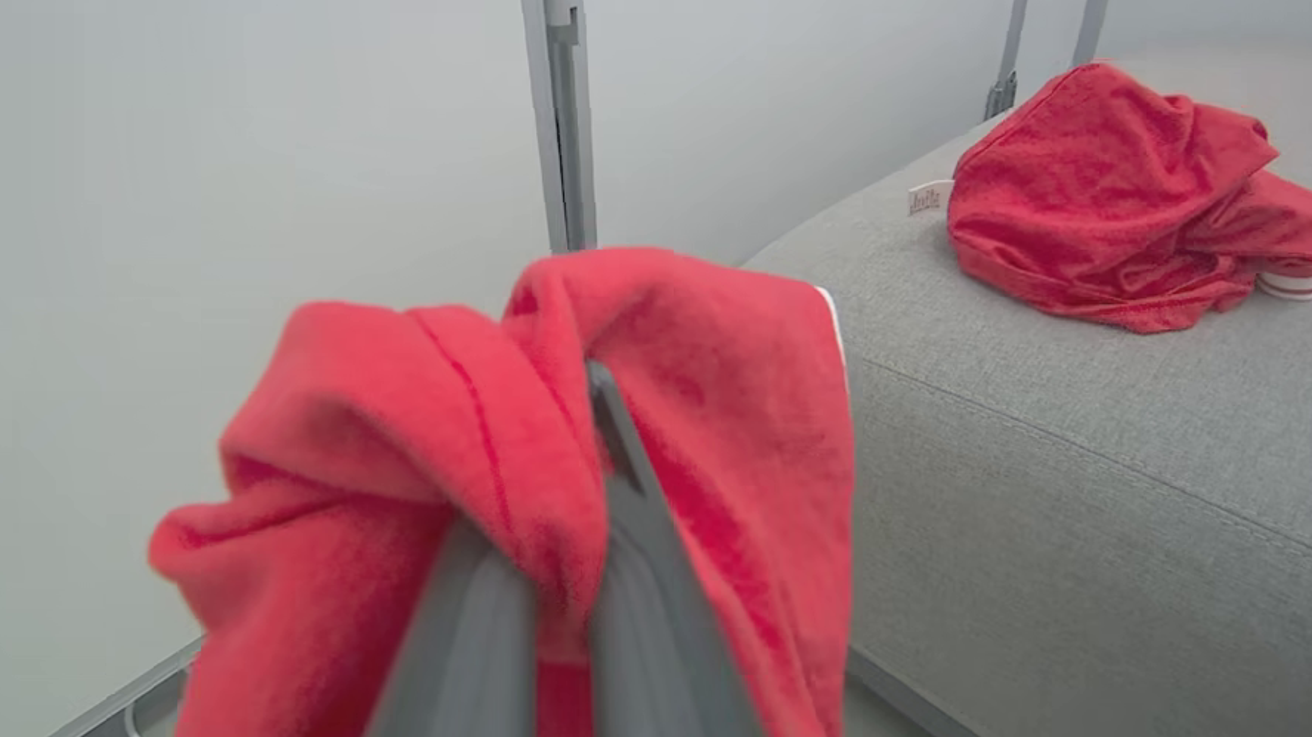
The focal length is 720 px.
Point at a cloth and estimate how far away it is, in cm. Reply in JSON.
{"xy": [1120, 213], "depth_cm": 40.9}
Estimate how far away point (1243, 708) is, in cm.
32.1
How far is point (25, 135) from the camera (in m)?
0.437
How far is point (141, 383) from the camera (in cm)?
53.5
